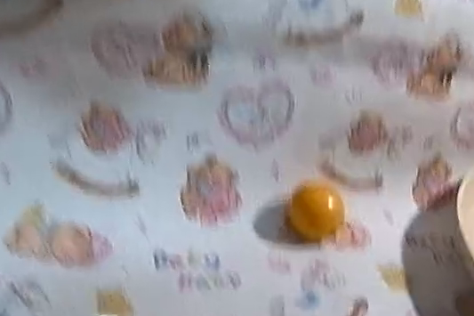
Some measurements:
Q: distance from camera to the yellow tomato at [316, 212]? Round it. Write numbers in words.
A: Twenty-six centimetres
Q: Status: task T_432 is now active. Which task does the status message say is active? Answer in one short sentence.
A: The active task is T_432.
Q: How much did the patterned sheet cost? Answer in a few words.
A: Can't tell from the photo.
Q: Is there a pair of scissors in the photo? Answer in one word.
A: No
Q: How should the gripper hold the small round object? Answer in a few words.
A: Gently, without squeezing hard.
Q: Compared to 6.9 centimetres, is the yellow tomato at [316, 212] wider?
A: No
